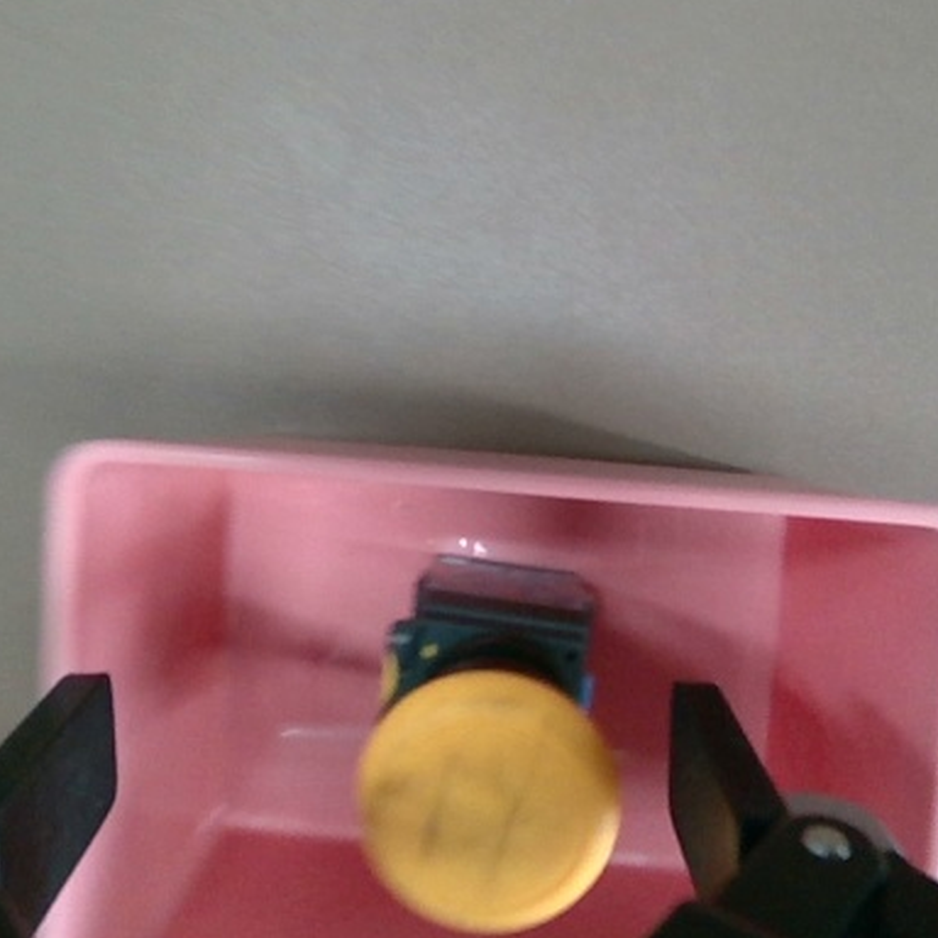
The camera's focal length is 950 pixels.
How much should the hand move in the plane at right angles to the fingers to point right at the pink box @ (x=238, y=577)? Left: 4.0 cm, up: 0.4 cm
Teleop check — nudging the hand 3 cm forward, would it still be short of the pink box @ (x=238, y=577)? Yep
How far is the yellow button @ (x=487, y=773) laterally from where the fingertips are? Right: 1.4 cm
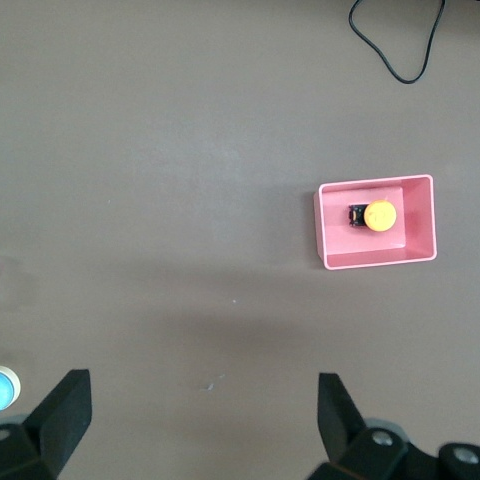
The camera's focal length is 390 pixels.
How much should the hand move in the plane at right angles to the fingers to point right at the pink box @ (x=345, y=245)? Right: 17.7 cm, up: 0.8 cm
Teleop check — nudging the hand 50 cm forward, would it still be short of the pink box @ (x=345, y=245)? Nope
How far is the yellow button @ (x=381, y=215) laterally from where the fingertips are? Right: 19.5 cm
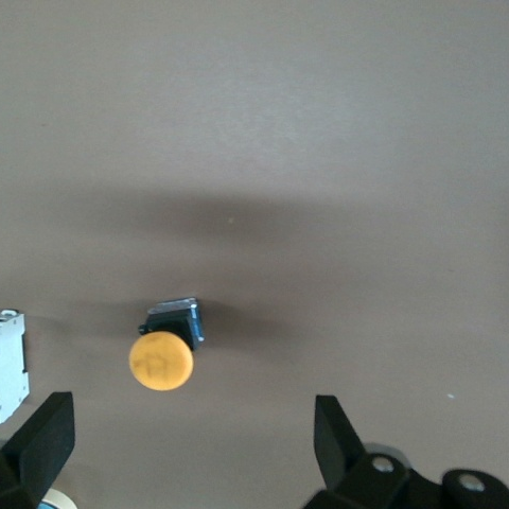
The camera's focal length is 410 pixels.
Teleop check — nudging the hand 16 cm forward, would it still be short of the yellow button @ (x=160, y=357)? Nope
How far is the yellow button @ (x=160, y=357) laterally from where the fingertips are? Left: 2.8 cm
